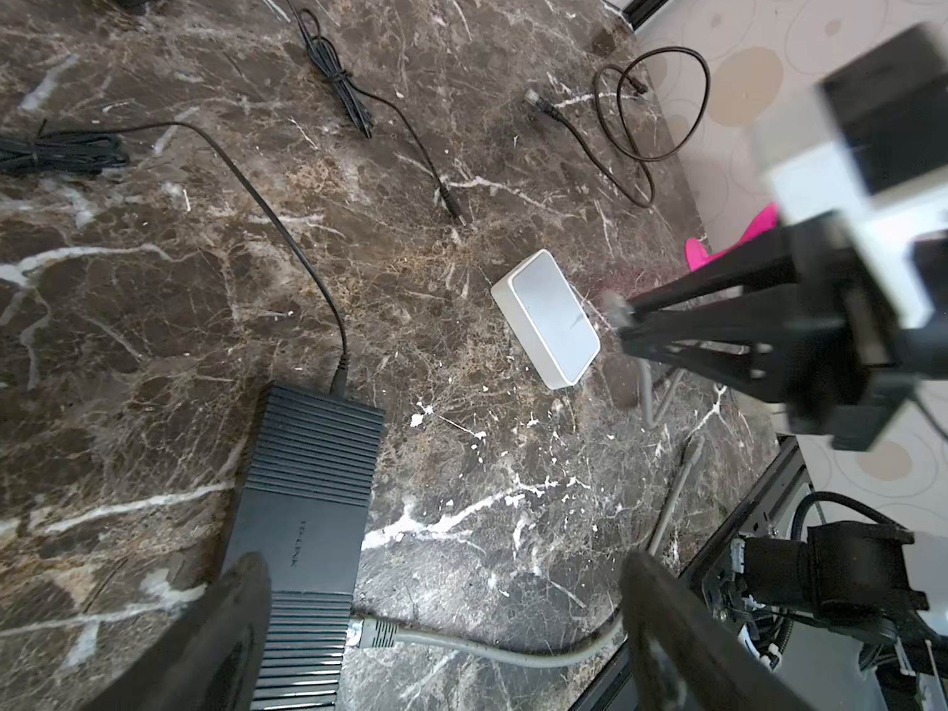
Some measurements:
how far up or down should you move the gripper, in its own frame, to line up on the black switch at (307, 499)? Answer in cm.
down 7.7 centimeters
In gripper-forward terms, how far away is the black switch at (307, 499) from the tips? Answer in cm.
9.5 centimeters
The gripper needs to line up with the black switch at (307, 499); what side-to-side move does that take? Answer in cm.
left 6.8 centimeters
